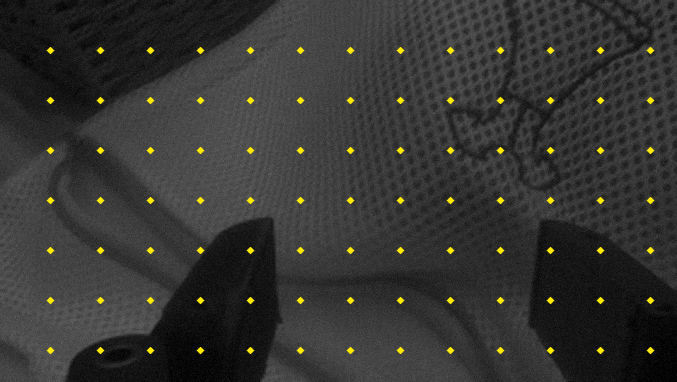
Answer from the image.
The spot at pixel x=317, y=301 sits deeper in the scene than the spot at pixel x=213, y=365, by 13.3 cm.
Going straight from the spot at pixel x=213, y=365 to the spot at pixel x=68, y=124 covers 26.5 cm.
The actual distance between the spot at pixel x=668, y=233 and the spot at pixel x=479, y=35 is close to 9.3 cm.
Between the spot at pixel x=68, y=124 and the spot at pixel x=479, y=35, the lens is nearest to the spot at pixel x=479, y=35.
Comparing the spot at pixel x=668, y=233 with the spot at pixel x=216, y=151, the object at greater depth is the spot at pixel x=216, y=151.
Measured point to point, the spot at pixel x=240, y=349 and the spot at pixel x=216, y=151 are 18.7 cm apart.
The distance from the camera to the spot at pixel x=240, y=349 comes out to 7.4 cm.
